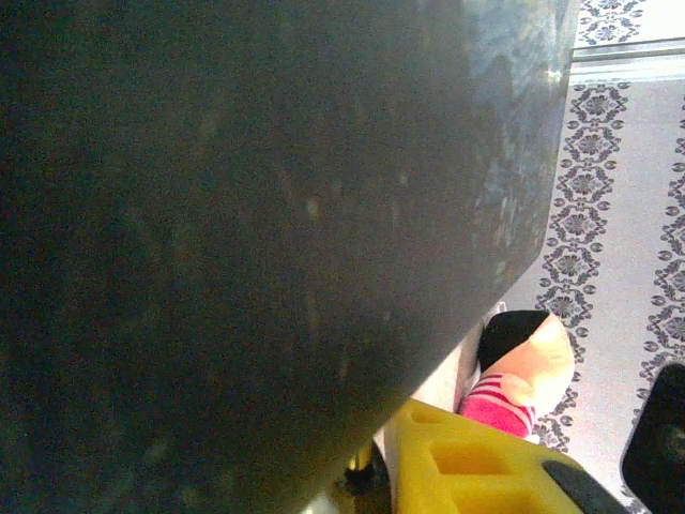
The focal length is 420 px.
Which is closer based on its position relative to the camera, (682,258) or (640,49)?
(682,258)

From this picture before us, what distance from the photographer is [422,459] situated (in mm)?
64

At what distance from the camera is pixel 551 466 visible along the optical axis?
2.44 inches

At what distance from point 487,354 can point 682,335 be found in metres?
0.27

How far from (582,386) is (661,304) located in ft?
0.47

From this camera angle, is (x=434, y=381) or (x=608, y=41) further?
(x=608, y=41)

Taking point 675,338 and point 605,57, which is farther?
point 605,57

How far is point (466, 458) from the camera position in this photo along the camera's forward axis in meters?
0.07

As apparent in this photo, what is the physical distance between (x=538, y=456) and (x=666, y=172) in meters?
0.66

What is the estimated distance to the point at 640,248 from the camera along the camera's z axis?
0.55 m

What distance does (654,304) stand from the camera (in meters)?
0.54

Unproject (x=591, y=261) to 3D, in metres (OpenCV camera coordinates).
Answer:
(0.354, 0.002, 0.578)

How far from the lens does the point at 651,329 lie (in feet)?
1.75

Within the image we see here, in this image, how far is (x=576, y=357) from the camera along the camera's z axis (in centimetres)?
56.4

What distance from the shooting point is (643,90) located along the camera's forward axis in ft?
1.93

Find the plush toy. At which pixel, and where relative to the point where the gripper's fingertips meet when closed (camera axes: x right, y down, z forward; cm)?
(524, 375), offset (18.7, 7.9, 32.0)

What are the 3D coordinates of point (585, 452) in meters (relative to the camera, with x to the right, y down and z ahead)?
(0.325, 0.248, 0.539)

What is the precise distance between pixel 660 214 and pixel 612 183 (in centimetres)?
7.1
